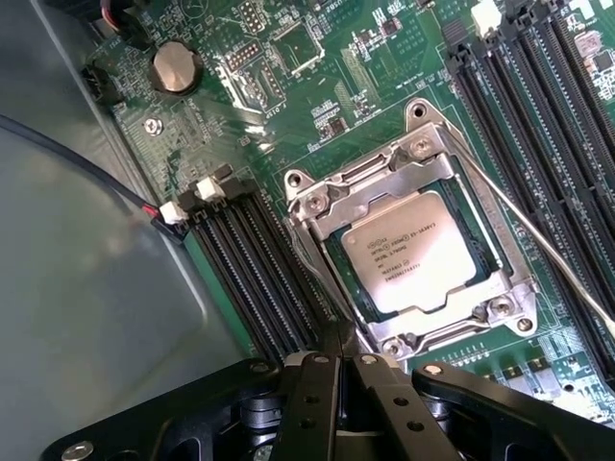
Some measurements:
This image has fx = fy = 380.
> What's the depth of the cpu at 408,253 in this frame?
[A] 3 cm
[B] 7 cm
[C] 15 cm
[C] 15 cm
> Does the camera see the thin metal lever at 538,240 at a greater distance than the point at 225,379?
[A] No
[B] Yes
[B] Yes
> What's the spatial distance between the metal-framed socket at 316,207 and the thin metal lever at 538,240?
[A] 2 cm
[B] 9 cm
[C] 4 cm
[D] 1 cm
[B] 9 cm
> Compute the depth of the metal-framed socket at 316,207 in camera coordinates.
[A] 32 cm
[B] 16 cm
[B] 16 cm
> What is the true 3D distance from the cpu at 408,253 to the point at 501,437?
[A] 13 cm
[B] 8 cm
[B] 8 cm
